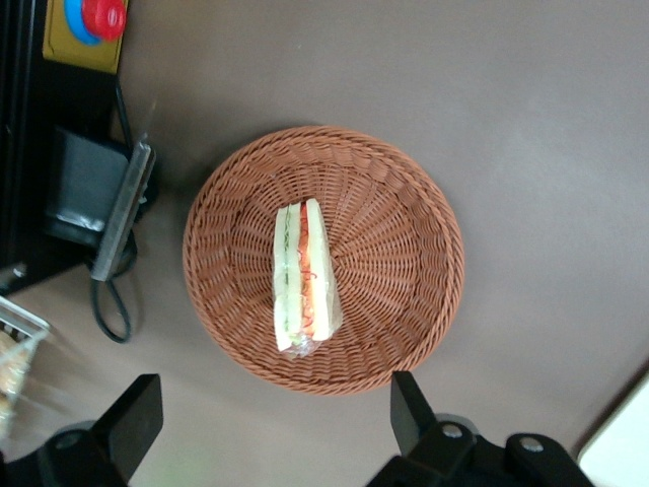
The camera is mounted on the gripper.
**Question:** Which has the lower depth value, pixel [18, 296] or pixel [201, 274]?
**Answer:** pixel [201, 274]

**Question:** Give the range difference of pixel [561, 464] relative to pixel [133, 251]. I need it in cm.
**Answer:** -38.7

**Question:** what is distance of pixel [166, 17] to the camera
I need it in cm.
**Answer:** 40.3

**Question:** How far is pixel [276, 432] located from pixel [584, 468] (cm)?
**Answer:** 39.6

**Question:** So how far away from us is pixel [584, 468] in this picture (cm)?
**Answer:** 48.9

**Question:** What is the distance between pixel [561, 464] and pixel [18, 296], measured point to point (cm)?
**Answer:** 63.9

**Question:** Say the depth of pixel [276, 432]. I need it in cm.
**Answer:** 54.1

